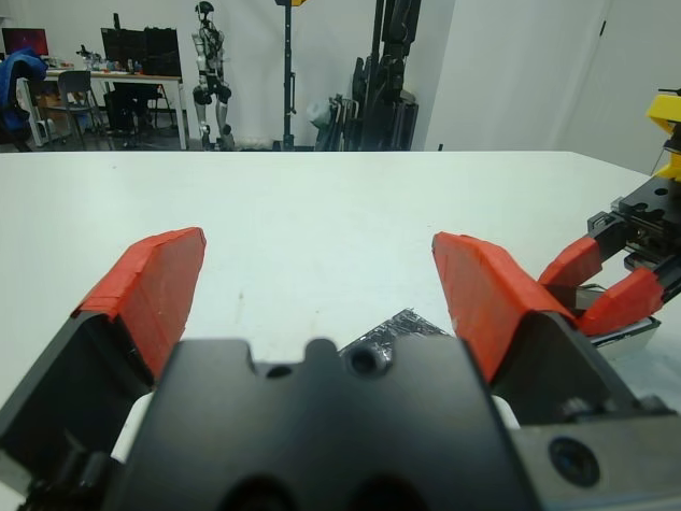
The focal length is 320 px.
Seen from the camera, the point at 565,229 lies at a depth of 0.43 meters.
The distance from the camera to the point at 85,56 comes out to 2.32 meters.
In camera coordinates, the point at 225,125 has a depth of 2.08 meters.
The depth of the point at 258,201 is 0.39 meters.
